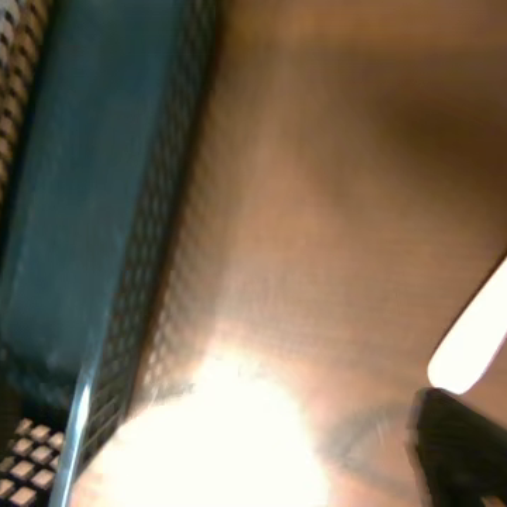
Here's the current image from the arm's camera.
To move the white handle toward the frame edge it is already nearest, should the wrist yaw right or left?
left
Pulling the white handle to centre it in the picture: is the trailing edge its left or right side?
right
